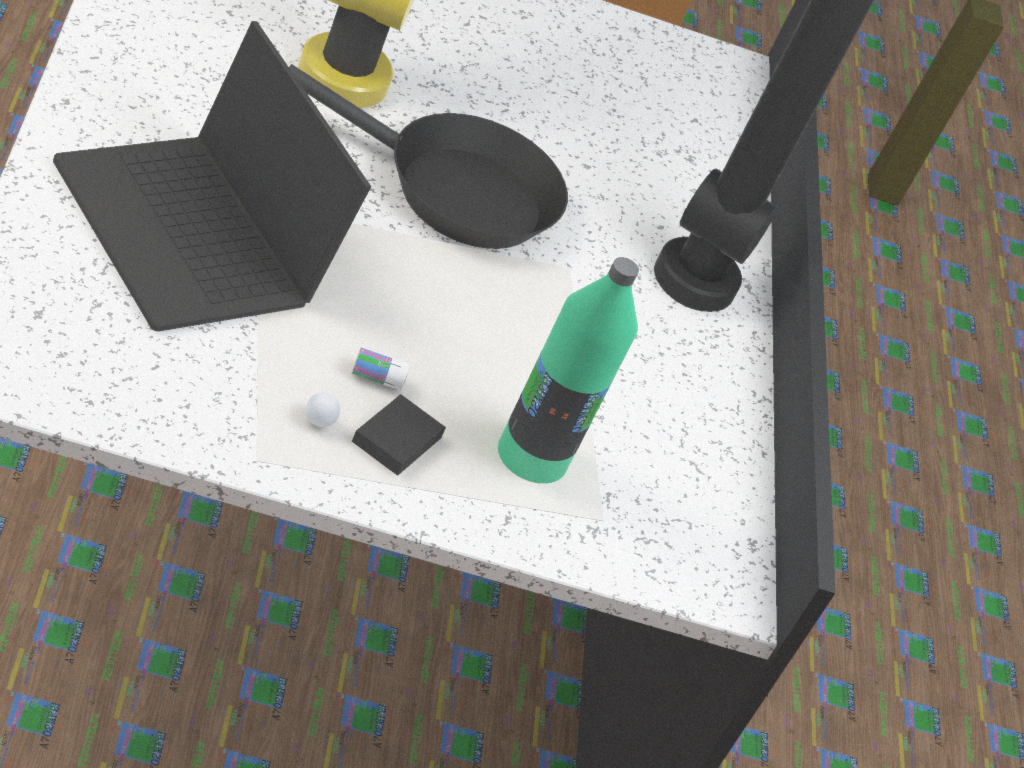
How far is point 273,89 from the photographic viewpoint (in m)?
2.669

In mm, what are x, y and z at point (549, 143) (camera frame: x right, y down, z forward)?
(52, -333, 3058)

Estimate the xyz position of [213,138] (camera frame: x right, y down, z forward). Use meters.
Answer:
(-0.375, -0.308, 2.773)

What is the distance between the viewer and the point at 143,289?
2.571 meters

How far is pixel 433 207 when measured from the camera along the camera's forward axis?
286.9cm

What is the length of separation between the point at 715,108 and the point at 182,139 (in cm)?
86.3

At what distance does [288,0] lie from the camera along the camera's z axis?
121.74 inches

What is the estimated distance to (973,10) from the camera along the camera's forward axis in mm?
4274

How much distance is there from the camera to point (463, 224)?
2865mm

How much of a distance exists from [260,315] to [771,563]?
0.674m

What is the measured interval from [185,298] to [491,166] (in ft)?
1.836

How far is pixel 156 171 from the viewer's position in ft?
8.936

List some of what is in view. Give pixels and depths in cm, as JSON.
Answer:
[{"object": "box", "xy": [398, 434], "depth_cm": 252.9}, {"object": "ball", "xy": [323, 409], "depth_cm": 249.8}]

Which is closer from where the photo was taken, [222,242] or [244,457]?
[244,457]

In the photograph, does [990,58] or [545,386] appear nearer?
[545,386]

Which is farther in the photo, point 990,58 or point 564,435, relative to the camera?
point 990,58

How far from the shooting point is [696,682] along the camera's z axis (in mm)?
2789

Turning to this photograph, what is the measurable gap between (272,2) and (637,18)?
59.6 cm
